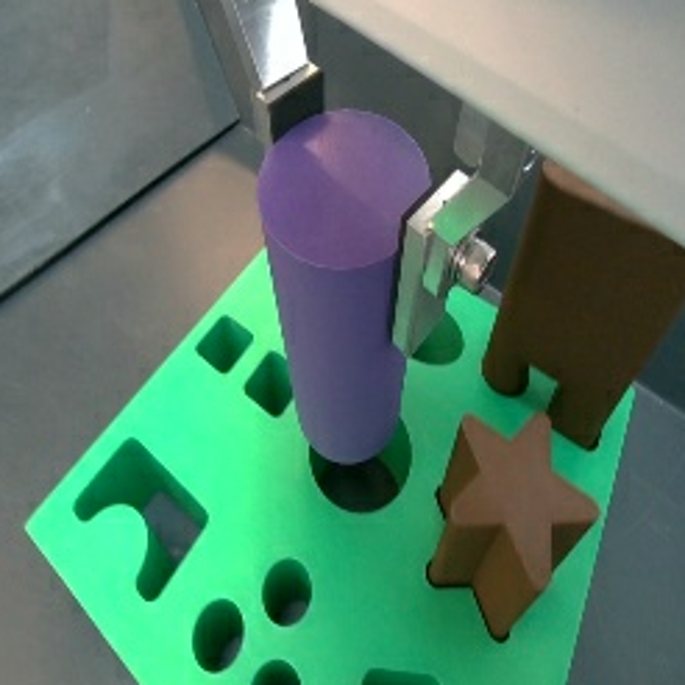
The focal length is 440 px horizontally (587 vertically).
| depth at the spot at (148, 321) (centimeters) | 33 |
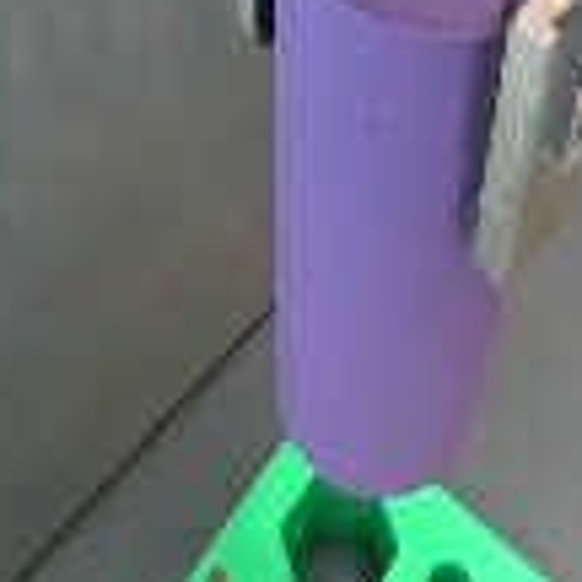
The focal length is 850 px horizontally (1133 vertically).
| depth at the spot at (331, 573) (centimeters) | 42 |
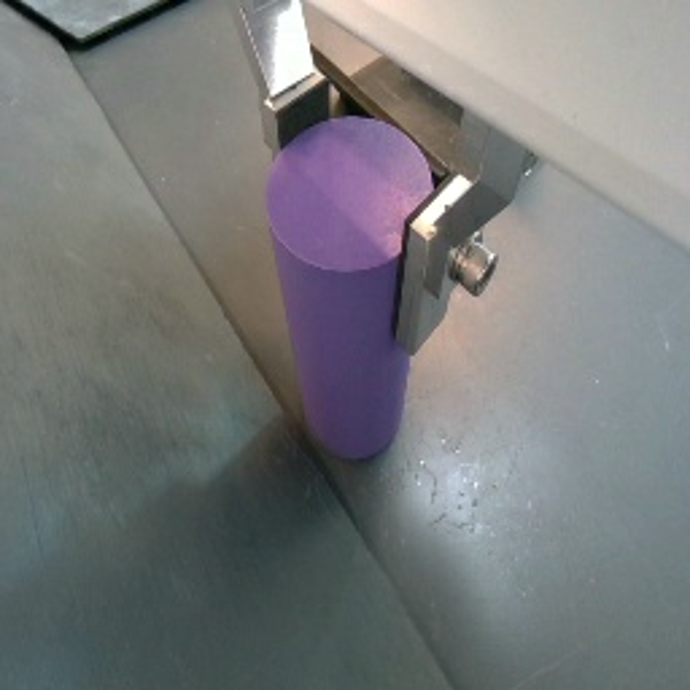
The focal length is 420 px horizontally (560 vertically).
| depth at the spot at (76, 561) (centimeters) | 10 |
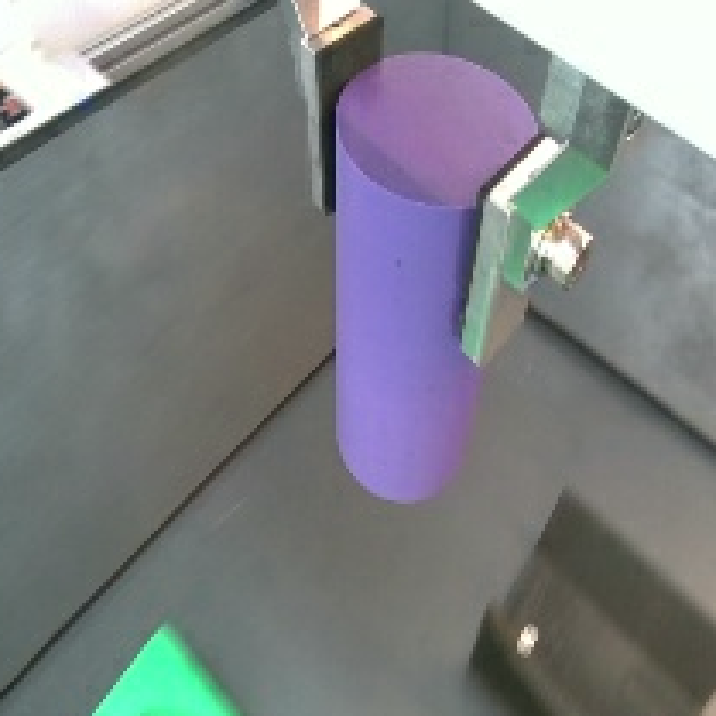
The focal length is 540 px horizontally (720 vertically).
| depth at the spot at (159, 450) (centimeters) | 40 |
